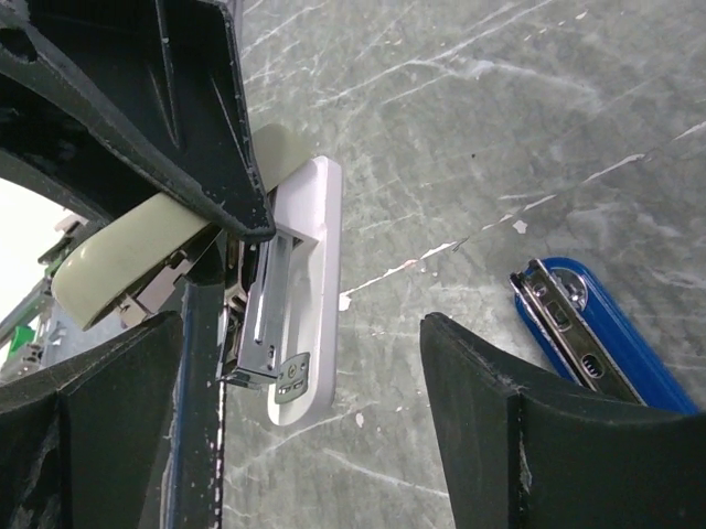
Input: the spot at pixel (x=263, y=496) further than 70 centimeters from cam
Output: no
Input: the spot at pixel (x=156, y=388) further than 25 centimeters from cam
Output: no
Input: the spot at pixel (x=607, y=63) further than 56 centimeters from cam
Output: no
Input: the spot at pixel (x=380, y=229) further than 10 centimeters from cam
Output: yes
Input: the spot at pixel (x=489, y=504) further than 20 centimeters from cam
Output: no
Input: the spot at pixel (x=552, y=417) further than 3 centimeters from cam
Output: yes
